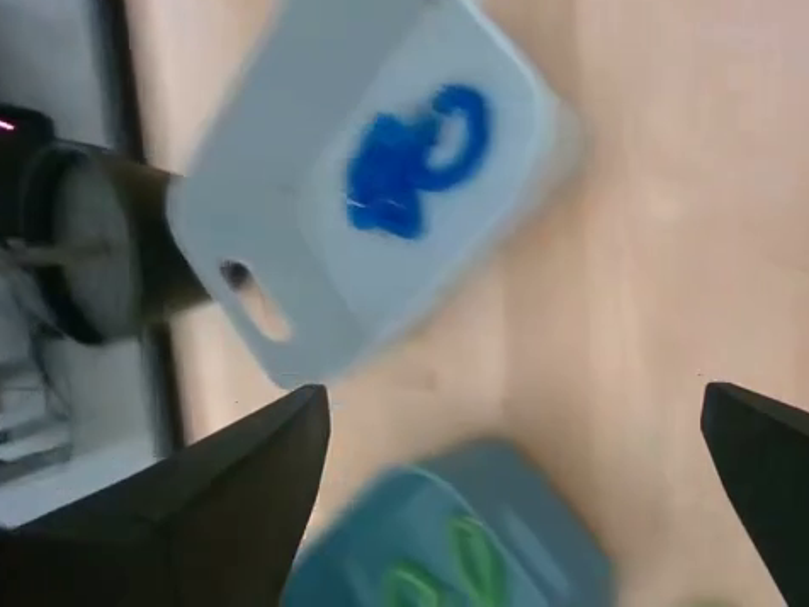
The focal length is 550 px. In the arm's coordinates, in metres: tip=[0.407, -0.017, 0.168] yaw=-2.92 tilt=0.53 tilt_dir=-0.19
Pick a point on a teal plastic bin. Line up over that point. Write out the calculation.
Teal plastic bin: at (456, 539)
Going straight down, the gripper lands at: (658, 298)
Gap right in the image ≈ -0.112 m
Gap up in the image ≈ -0.157 m
Image right, in the arm's axes = (cos(yaw), sin(yaw)) = (cos(-2.92), sin(-2.92)) = (-0.976, -0.220)
Image up, in the arm's axes = (-sin(yaw), cos(yaw)) = (0.220, -0.976)
Move = gap right × image right + gap up × image up = -0.112 × (-0.976, -0.220) + (-0.157) × (0.220, -0.976) = (0.075, 0.178) m
New position = tip + move = (0.407, -0.017) + (0.075, 0.178) = (0.482, 0.161) m
Distance to move = √(0.075² + 0.178²) = 0.193 m
Lined up to begin with (within 0.02 m)? 0.193 ≥ 0.02, so no
